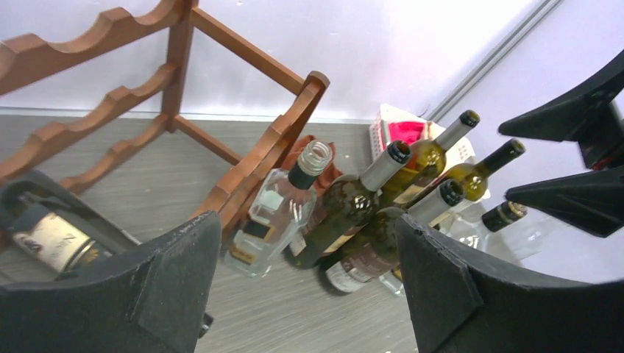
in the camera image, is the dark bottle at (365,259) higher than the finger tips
No
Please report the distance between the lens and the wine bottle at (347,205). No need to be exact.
Around 41 centimeters
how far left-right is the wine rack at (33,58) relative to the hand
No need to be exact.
24 centimeters left
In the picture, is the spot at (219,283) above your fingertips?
No
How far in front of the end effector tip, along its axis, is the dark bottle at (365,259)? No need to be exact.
Around 12 centimeters
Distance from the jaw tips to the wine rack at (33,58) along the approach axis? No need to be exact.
Around 17 centimeters
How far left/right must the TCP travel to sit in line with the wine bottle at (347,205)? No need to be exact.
5 centimeters right
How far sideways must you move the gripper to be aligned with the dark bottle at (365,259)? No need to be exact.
8 centimeters right
